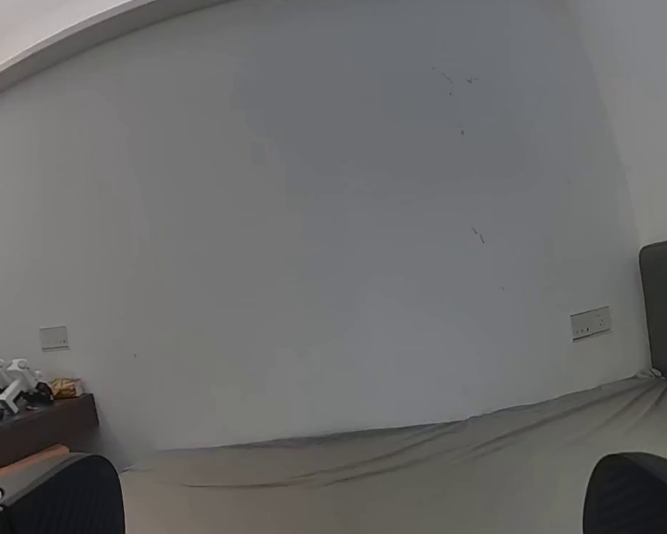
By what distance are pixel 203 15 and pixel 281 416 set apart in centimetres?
171.5

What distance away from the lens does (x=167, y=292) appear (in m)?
1.483

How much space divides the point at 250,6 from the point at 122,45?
63.9cm

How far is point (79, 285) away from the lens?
152.5 centimetres

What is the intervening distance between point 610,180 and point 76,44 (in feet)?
8.064

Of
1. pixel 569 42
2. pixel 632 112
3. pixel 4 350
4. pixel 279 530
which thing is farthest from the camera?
pixel 4 350

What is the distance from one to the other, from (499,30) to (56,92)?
2.075 metres

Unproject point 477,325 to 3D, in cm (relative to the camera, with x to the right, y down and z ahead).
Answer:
(50.7, 20.8, 137.1)

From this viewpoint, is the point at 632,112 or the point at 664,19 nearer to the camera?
the point at 664,19

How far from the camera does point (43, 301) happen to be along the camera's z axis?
1.541 meters

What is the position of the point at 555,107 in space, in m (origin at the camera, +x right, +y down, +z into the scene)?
(0.878, -0.637, 1.385)

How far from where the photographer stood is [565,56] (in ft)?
4.562

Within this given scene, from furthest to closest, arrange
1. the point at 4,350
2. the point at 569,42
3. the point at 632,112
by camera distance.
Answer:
the point at 4,350
the point at 569,42
the point at 632,112

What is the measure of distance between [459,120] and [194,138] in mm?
1026

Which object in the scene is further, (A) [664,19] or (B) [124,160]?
(B) [124,160]

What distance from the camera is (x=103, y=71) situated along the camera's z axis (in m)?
1.585

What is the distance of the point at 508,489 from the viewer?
2.646 feet

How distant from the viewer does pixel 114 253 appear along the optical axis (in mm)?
1515

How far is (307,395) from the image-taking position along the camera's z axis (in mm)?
1412

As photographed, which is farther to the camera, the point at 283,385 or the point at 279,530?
the point at 283,385

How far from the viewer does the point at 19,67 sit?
152.8 centimetres

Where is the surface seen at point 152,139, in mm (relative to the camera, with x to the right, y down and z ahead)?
(-750, -519, 1530)

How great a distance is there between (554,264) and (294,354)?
1005mm
